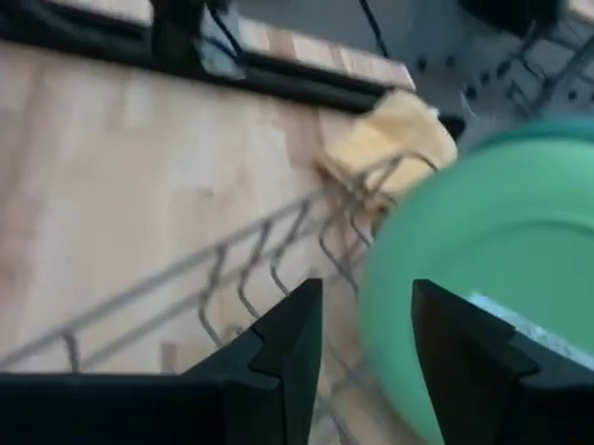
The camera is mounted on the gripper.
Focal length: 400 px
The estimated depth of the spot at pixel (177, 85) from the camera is 48.7 cm.
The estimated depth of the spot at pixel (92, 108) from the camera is 42.3 cm.
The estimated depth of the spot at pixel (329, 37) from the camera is 244.4 cm.
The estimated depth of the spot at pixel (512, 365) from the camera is 5.9 cm.
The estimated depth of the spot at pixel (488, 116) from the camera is 254.6 cm.
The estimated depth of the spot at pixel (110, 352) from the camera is 29.3 cm.
